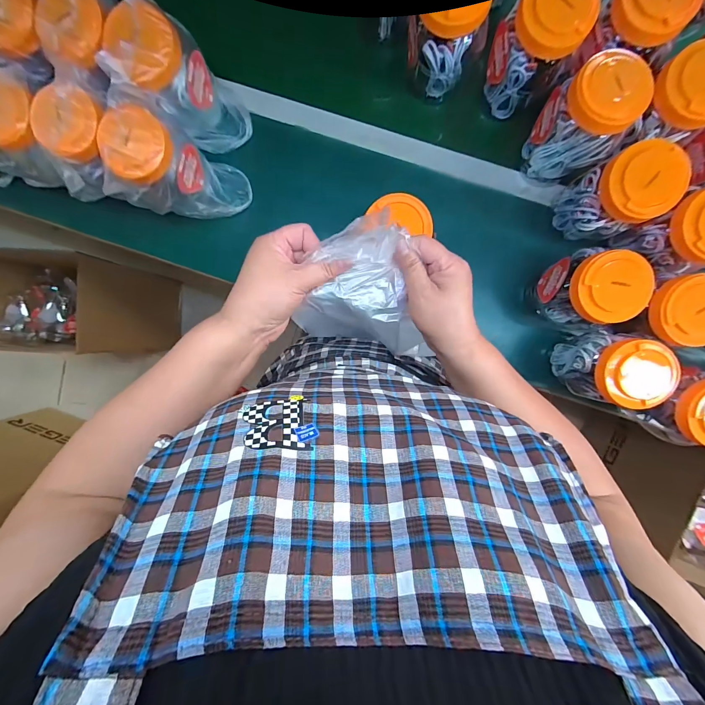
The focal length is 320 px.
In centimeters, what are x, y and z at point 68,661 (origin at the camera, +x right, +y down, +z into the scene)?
(-9.6, 10.5, 10.8)

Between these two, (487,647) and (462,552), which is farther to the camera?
(462,552)

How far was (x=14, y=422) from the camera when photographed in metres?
1.439

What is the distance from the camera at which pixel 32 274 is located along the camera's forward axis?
3.894 ft

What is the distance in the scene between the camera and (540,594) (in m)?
0.145

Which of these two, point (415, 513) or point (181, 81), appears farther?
point (181, 81)

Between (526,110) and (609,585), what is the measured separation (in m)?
0.667

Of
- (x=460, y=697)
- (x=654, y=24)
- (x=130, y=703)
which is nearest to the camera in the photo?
(x=130, y=703)

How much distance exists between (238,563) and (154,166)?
524 mm

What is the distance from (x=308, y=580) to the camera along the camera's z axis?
144 millimetres

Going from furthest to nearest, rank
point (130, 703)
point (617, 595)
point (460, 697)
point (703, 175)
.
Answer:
point (703, 175), point (617, 595), point (460, 697), point (130, 703)

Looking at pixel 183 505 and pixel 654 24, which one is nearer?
pixel 183 505

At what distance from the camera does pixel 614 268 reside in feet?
1.324

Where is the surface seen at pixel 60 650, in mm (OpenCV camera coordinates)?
(-100, 102, 108)

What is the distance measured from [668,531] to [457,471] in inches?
58.02

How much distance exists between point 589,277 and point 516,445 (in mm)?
324

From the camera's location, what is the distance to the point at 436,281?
30.4 centimetres

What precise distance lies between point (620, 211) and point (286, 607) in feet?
1.775

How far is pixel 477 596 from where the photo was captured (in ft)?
0.455

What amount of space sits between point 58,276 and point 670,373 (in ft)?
6.071

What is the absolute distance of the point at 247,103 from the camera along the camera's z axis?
1.903 feet

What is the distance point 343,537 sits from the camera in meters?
0.162

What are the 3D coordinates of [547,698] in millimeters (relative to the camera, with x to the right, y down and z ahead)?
(80, 141, 130)
